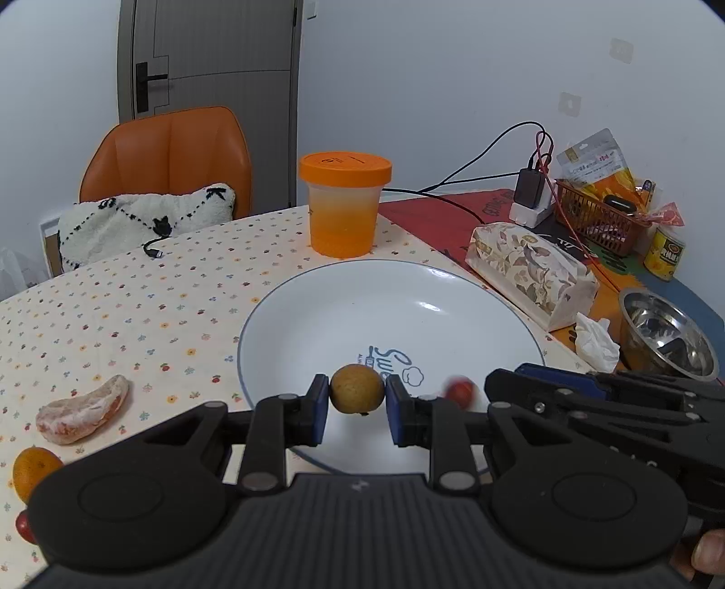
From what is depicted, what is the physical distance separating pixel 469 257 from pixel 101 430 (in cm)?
39.7

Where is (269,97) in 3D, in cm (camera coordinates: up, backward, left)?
(100.8, -139.5, 44.0)

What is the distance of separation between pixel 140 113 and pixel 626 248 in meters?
1.724

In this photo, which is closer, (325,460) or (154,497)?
(154,497)

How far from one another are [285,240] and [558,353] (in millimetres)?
324

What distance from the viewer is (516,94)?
0.654 meters

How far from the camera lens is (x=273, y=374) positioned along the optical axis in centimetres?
20.7

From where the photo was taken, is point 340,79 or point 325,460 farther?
point 340,79

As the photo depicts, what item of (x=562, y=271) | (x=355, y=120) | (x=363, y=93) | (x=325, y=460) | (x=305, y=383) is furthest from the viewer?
(x=355, y=120)

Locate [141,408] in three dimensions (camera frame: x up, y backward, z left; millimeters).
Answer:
(-74, -193, 153)

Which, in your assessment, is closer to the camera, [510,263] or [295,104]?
[510,263]

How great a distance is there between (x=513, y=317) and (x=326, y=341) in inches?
5.77

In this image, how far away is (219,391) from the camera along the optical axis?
0.216 m

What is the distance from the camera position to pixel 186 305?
29.0 cm

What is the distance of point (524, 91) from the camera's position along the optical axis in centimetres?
63.2

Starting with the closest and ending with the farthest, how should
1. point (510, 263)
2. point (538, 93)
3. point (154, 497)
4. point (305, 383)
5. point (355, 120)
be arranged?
point (154, 497), point (305, 383), point (510, 263), point (538, 93), point (355, 120)

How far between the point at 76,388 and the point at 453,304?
0.324 m

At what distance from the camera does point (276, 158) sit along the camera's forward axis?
5.252ft

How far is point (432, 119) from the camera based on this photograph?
900 millimetres

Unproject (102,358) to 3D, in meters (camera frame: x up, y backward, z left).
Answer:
(-0.047, -0.223, 0.218)

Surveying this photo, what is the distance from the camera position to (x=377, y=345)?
258 millimetres

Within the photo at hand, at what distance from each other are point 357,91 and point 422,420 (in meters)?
1.323

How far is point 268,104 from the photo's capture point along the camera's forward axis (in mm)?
1412
